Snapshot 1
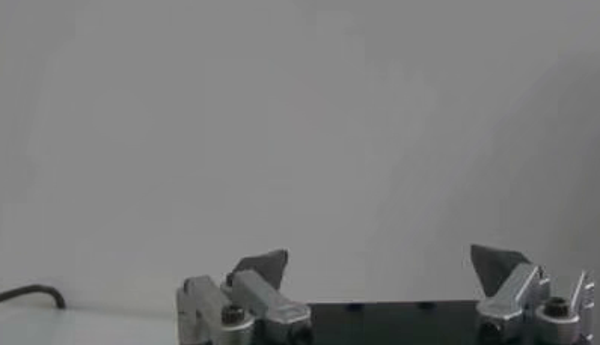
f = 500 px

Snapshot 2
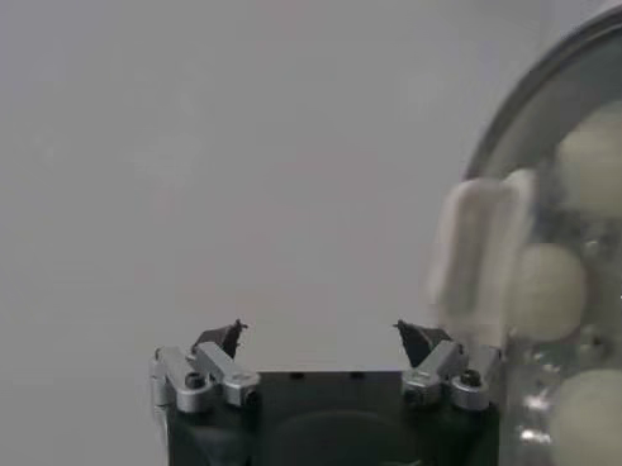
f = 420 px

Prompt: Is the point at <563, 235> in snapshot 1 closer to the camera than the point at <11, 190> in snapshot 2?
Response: No.

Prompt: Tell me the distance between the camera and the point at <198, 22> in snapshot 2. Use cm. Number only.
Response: 56.2

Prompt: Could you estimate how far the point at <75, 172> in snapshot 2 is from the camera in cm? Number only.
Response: 50.7

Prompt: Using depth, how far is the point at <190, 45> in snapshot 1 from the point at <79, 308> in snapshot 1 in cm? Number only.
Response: 28.4

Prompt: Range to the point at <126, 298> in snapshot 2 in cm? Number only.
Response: 51.0

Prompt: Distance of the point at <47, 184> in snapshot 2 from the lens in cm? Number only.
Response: 49.7

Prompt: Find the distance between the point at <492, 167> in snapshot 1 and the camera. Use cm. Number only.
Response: 55.1

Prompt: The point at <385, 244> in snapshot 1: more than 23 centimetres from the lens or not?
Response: Yes.

